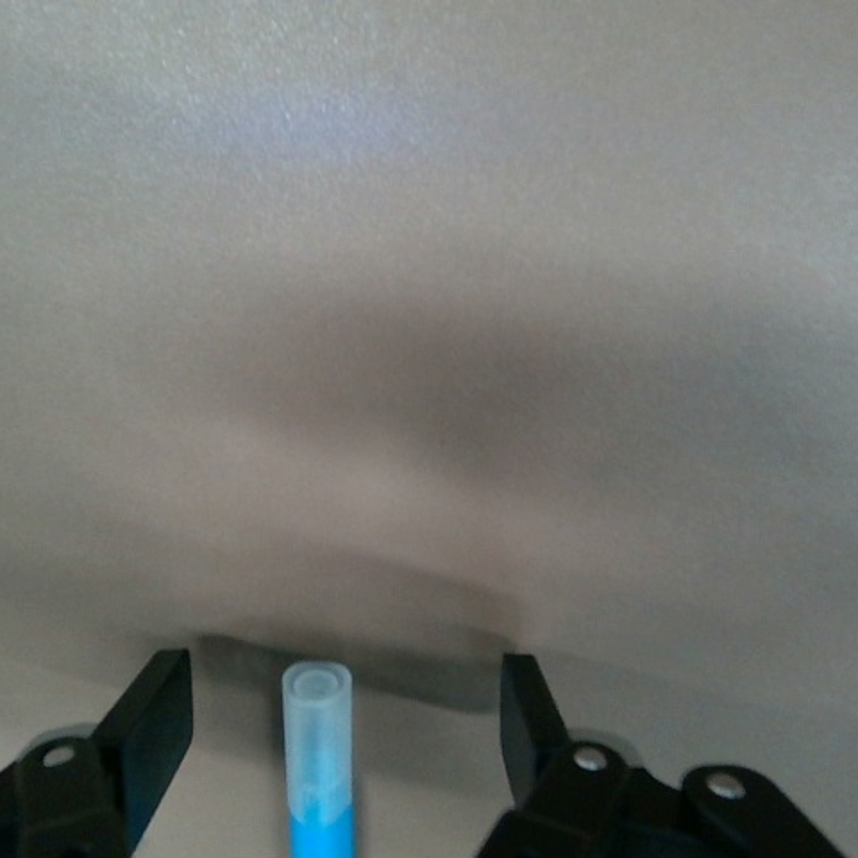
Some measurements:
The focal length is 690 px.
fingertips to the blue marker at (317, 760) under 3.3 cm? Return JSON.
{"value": true}
